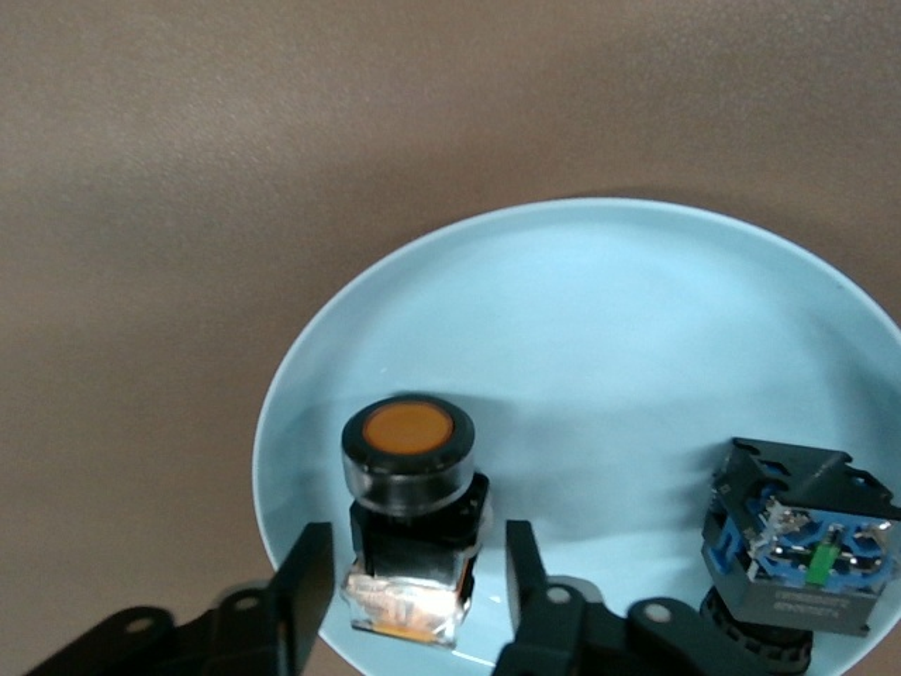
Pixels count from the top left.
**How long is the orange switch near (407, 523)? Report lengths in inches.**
Estimated 2.8 inches.

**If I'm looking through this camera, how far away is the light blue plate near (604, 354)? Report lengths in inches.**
Roughly 5.7 inches.

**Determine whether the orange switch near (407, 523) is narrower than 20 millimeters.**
no

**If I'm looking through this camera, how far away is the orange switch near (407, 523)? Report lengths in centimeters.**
Looks like 14.4 centimeters.

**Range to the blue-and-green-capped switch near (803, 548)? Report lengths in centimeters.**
Roughly 13.1 centimeters from the viewpoint.

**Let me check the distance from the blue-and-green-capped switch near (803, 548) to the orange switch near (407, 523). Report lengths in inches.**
Estimated: 3.9 inches.

